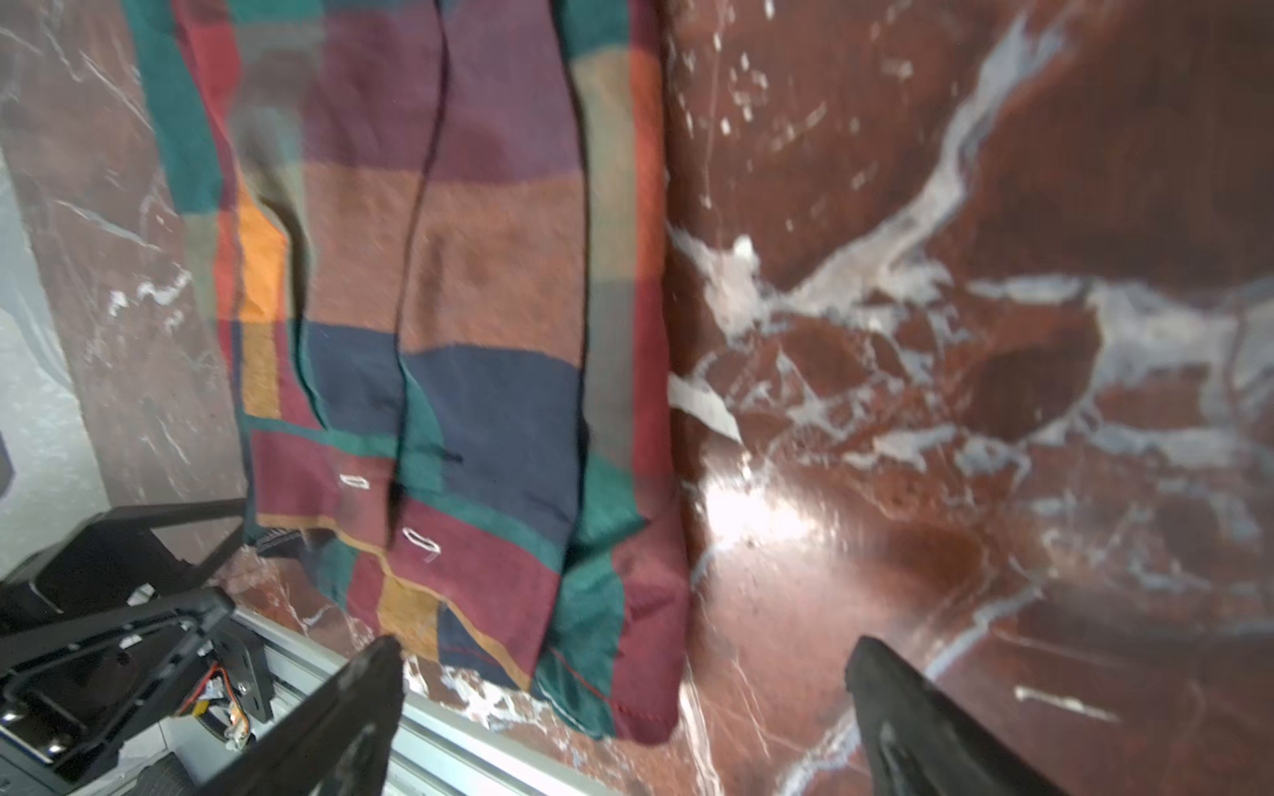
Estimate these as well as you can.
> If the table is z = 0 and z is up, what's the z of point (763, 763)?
Approximately 0.0 cm
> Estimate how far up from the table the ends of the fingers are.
Approximately 5.4 cm
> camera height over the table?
Approximately 12.4 cm
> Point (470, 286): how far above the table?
Approximately 1.7 cm
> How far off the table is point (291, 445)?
Approximately 2.8 cm
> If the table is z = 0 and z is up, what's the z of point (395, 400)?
Approximately 1.8 cm
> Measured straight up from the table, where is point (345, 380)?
Approximately 2.7 cm
